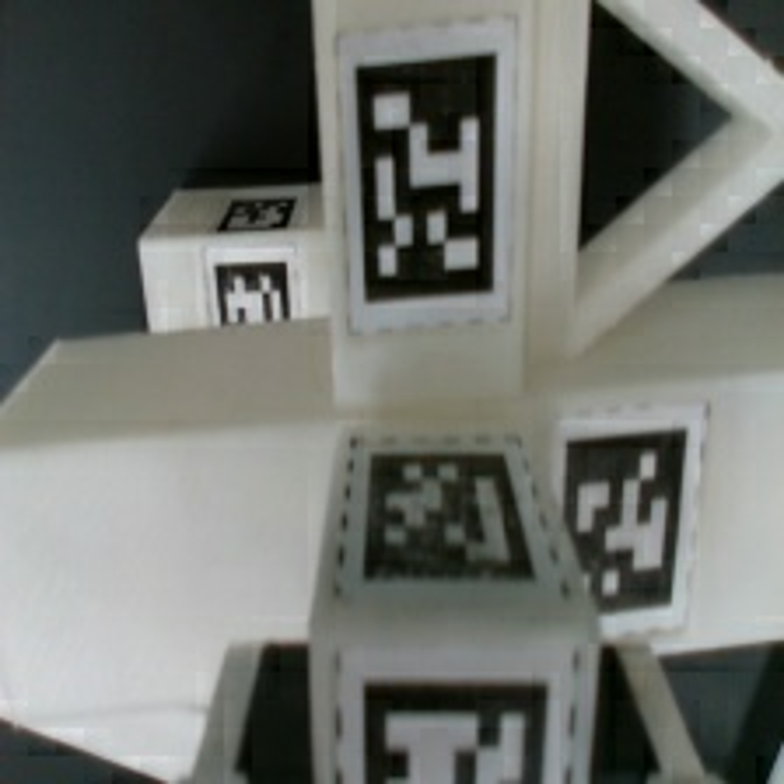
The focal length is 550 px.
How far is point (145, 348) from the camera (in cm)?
11.1
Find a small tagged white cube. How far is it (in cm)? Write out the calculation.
Position in the image: (456, 631)
Endpoints: (313, 609), (593, 609)
Apparent size = 593 - 313 = 280 px
Actual size ~ 2.9 cm
Depth = focal length * actual size / apparent size = 550 * 2.9 / 280 = 5.7 cm
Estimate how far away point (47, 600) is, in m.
0.097
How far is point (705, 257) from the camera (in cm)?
18.7
